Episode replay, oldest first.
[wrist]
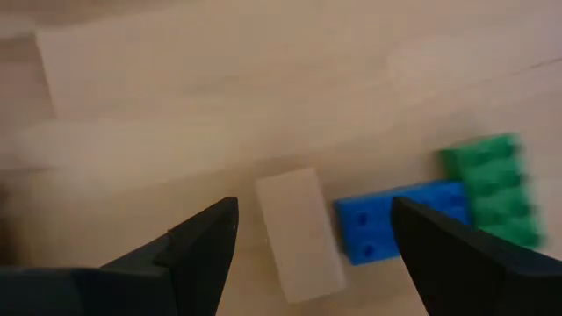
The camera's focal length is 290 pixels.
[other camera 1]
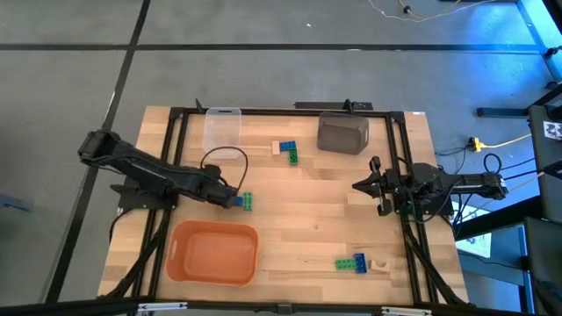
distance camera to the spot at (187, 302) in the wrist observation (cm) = 6.4
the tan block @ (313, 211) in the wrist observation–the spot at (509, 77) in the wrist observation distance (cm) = 13.8
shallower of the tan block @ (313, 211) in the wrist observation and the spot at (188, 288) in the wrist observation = spot at (188, 288) in the wrist observation
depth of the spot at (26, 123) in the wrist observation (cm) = 14.1
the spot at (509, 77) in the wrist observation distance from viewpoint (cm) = 16.2
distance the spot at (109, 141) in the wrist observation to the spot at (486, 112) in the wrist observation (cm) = 20.9
